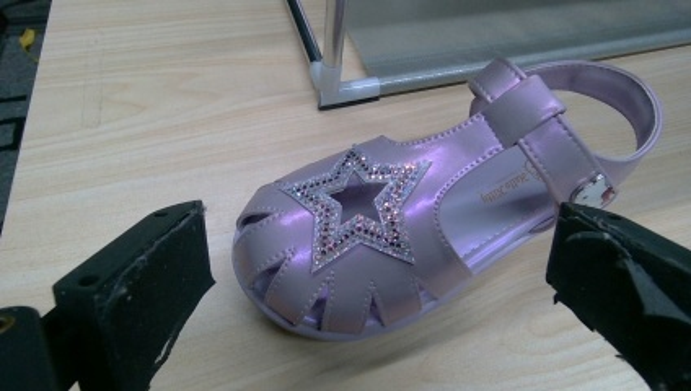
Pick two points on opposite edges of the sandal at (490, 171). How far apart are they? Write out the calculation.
Physical size ~ 16.7 cm
Endpoints: (253, 299), (646, 87)
Size in the image = sqrt((646 - 253)**2 + (299 - 87)**2) = 447 px
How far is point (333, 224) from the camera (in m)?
0.116
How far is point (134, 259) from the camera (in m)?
0.065
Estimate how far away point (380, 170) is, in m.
0.120
